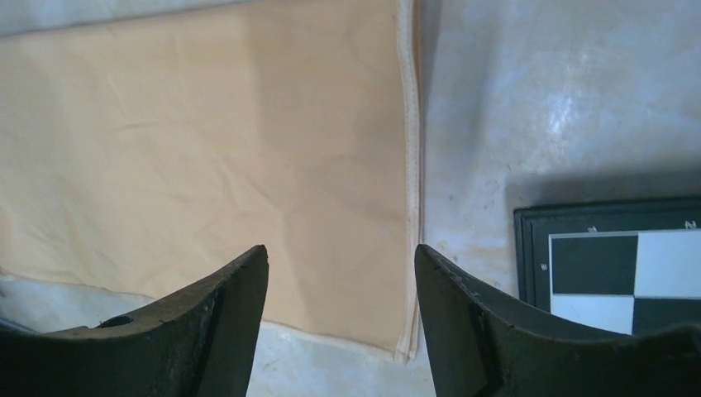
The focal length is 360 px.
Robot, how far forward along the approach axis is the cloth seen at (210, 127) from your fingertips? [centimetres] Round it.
Something like 11 cm.
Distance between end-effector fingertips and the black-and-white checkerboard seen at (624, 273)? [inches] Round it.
Close to 5 in.
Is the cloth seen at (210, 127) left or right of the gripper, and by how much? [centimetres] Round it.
9 cm to the left, approximately.
